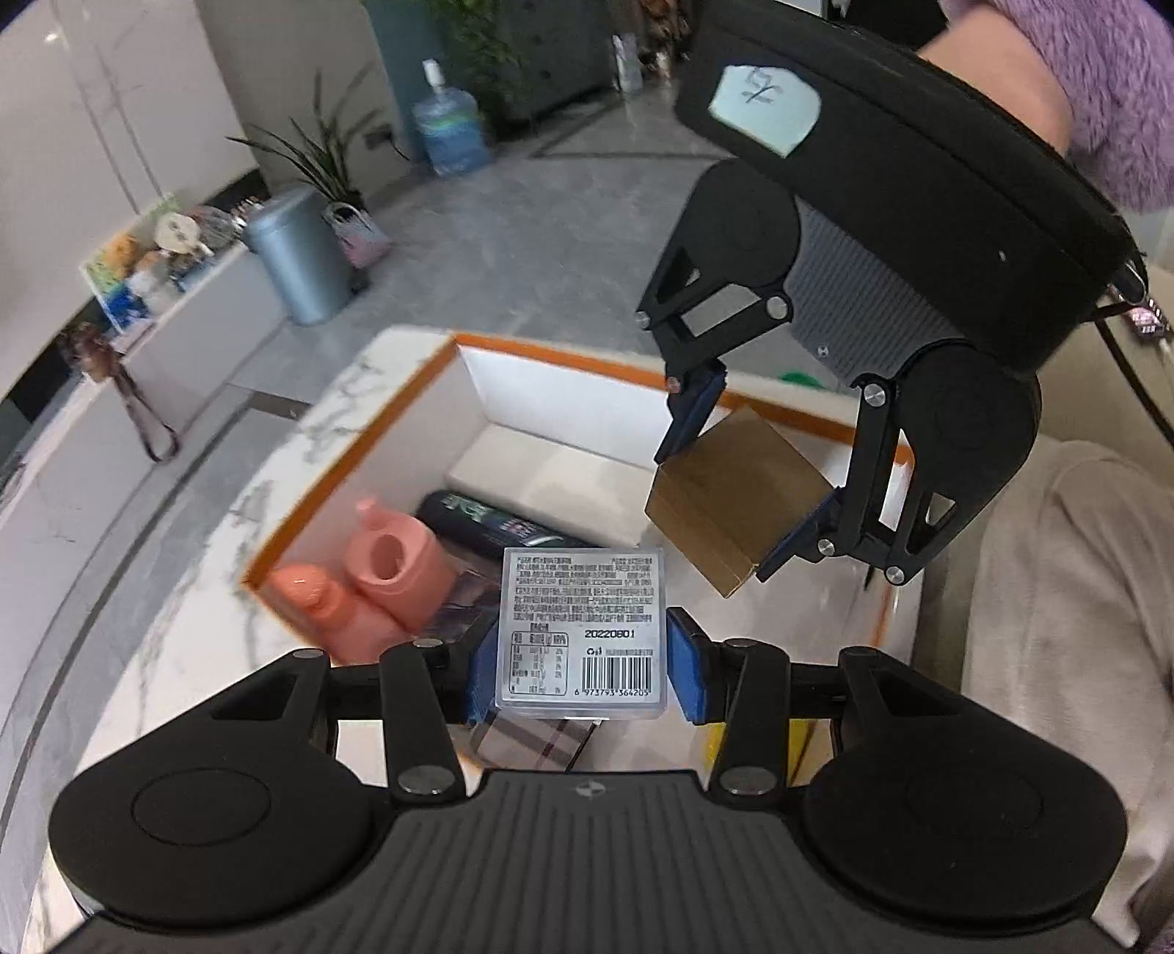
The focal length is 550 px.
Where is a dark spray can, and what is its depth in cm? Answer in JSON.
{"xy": [500, 522], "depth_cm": 36.2}
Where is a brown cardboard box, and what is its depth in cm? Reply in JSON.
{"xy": [734, 502], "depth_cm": 20.6}
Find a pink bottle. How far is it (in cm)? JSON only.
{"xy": [382, 580], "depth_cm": 30.4}
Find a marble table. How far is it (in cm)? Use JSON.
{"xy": [183, 586], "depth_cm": 41.3}
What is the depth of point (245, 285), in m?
1.390
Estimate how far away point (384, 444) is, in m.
0.337
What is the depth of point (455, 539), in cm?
36.6
